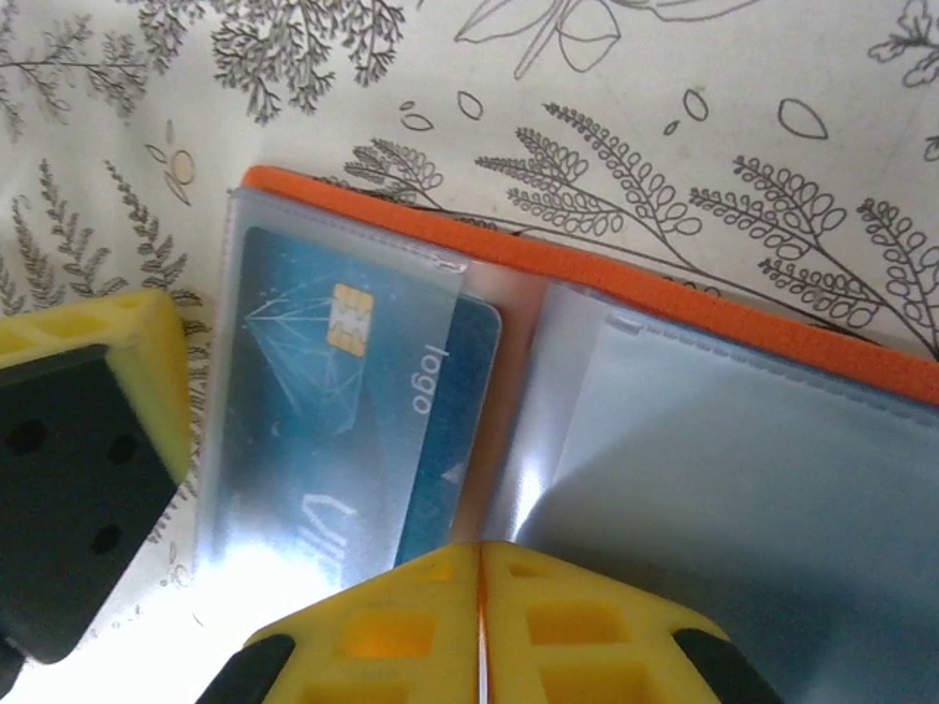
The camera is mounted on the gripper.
Q1. I need the approach-axis distance from the fingertips to the blue credit card at column 316, row 396.
A1. 1.2 inches

Q2. What is the vertical displacement of the blue credit card at column 316, row 396 from the gripper axis in the gripper frame?
A2. Up by 0.6 inches

Q3. How far across, left or right, is the blue credit card at column 316, row 396 from the jaws?
A3. Left by 1.3 inches

